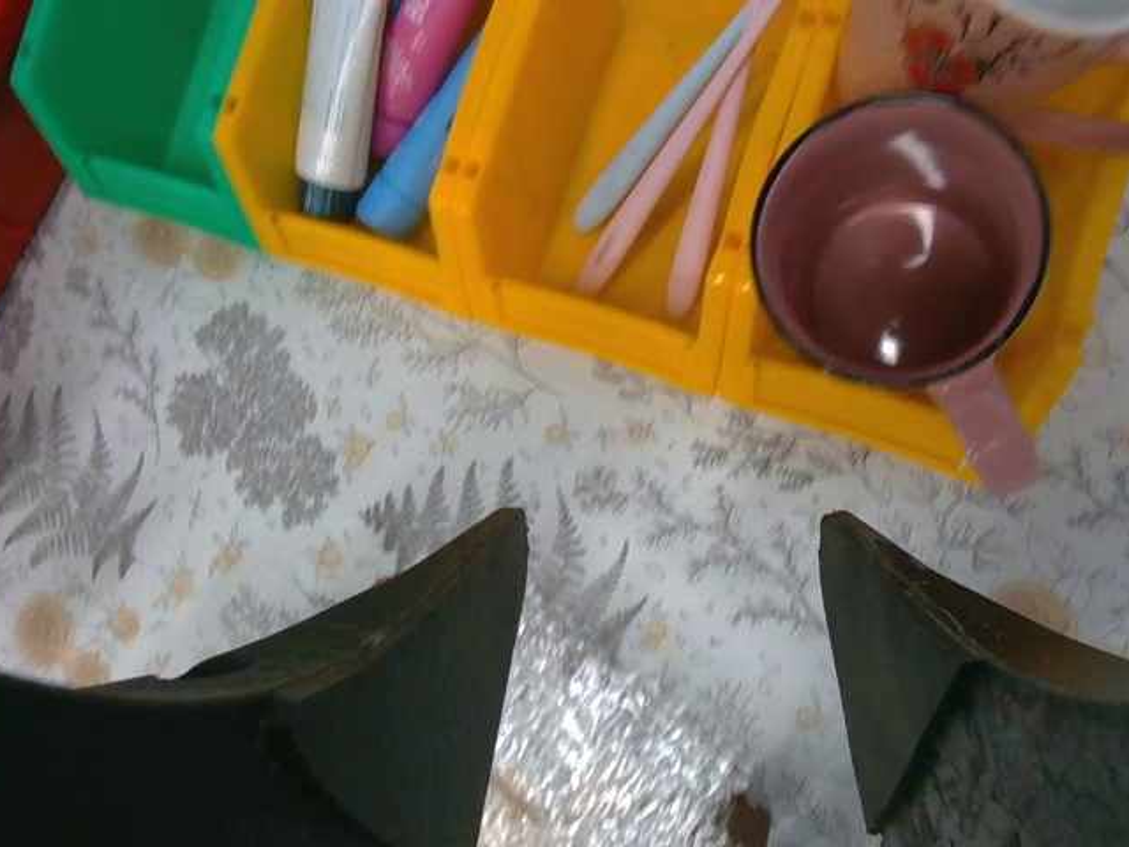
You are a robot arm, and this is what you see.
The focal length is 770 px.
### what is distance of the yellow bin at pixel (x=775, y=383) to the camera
31.6 cm

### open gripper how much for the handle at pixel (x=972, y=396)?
1.8 cm

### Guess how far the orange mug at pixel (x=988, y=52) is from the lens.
20.3 cm

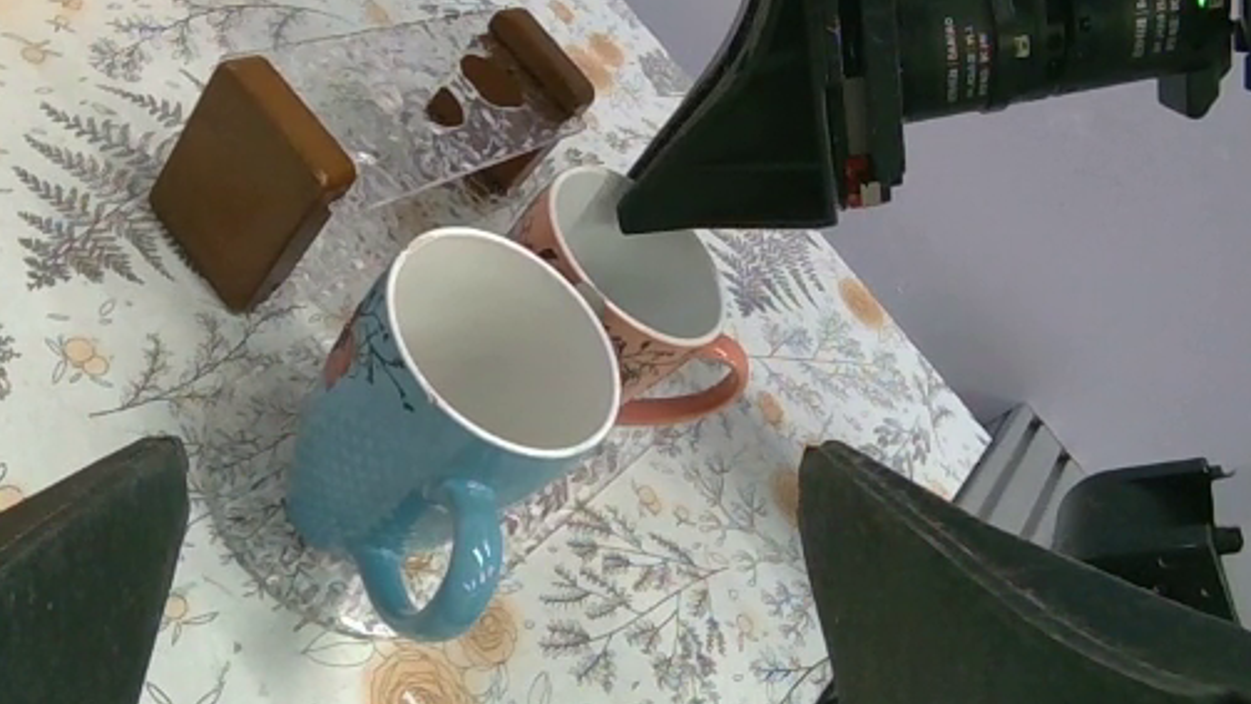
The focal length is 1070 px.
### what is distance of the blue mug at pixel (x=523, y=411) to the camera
35.1 cm

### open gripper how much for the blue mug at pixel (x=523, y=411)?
7.2 cm

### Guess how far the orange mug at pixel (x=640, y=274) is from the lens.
41.5 cm

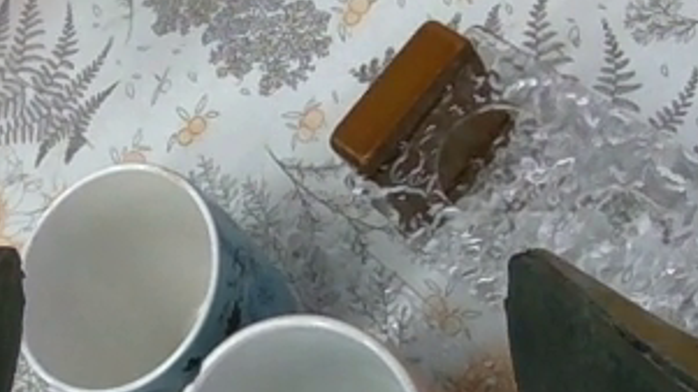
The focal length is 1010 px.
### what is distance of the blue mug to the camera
38.6 cm

